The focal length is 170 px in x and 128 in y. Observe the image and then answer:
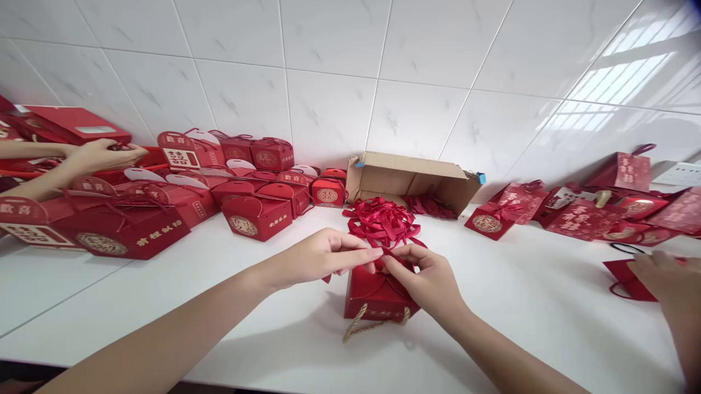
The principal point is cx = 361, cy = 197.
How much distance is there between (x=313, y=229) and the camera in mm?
428

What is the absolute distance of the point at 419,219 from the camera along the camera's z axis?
537 millimetres

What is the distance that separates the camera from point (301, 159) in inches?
24.78

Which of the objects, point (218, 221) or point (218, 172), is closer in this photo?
point (218, 221)

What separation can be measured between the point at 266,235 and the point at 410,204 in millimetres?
437

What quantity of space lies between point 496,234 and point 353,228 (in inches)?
15.22

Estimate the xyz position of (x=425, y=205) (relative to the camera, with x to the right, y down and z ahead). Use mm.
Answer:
(210, 35, 568)

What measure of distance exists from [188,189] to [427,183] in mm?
659

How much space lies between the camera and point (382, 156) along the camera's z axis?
52.3 centimetres

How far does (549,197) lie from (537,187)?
0.132 metres

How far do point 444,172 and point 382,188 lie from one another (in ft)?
0.828

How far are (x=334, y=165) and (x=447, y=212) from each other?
0.443 m

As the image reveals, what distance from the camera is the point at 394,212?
457 millimetres

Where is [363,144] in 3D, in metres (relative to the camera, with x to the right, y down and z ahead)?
(0.006, -0.235, 0.581)

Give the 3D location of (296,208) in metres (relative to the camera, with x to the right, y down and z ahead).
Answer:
(-0.168, 0.039, 0.447)

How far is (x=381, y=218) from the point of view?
43.8 cm

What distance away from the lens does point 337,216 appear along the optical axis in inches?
19.59

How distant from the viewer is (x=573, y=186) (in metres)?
0.546

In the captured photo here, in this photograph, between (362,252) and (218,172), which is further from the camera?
(218,172)

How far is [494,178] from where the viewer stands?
24.94 inches

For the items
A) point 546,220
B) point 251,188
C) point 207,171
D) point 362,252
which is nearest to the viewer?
point 362,252

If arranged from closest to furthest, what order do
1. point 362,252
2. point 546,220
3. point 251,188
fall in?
point 362,252 → point 251,188 → point 546,220

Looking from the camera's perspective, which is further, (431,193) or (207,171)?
(431,193)
